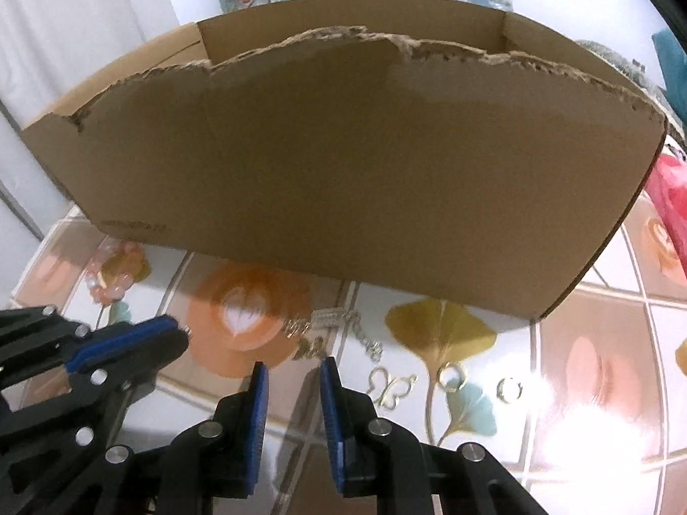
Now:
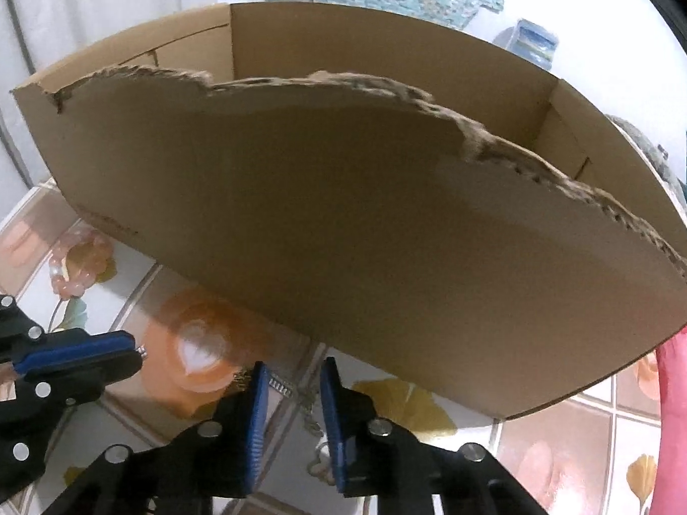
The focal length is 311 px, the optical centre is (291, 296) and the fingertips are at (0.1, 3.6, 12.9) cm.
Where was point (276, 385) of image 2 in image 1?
[319, 326]
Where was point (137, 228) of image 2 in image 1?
[165, 222]
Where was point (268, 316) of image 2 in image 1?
[298, 270]
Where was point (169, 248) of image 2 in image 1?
[197, 231]
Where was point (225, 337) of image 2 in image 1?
[264, 296]
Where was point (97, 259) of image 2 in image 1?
[132, 261]
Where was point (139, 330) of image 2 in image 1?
[182, 311]
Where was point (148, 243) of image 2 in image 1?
[176, 234]
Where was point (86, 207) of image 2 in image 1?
[113, 219]
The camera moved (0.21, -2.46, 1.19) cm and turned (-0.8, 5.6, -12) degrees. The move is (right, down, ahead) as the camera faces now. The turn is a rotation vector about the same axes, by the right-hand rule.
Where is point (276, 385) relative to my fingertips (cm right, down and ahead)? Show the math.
Match in image 1: (319, 326)
Lens distortion: small
Without the rotation = (319, 326) rotated by (0.8, -5.6, 12) degrees = (282, 324)
Disparity in y = 324 − 385 = -61 px
Pixels from centre = 324 − 296 = 28 px
Depth = (focal length × move down − pixels from centre × move ahead) ÷ disparity = (311 × (-2.46) − 28 × 1.19) ÷ (-61) = (-765.06 − 33.32) ÷ (-61) = -798.38 ÷ (-61) = 13.1 cm
Right of the camera ≈ -0.7 cm
Down from the camera ≈ 3.9 cm
Offset = (right, down, depth) − fingertips = (-0.7, 3.9, 13.1) − (0.1, 3.6, 12.9) = (-0.8, 0.3, 0.2) cm
Would closing now pinch that exact spot? yes
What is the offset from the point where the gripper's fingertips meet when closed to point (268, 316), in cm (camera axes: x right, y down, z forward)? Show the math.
Match in image 1: (298, 270)
Lens distortion: small
Without the rotation = (298, 270) rotated by (0.8, -5.6, 12) degrees = (274, 264)
Disparity in y = 264 − 316 = -52 px
Pixels from centre = 264 − 296 = -32 px
Depth = (focal length × move down − pixels from centre × move ahead) ÷ disparity = (311 × (-2.46) − (-32) × 1.19) ÷ (-52) = (-765.06 − (-38.08)) ÷ (-52) = -726.98 ÷ (-52) = 14.0 cm
Right of the camera = (x − centre x) × depth ÷ focal length = (268 − 291) × 14.0 ÷ 311 = -1.0 cm
Down from the camera = (y − centre y) × depth ÷ focal length = (316 − 296) × 14.0 ÷ 311 = 0.9 cm
Offset = (right, down, depth) − fingertips = (-1.0, 0.9, 14.0) − (0.1, 3.6, 12.9) = (-1.1, -2.7, 1.1) cm
Would closing now pinch that exact spot? no
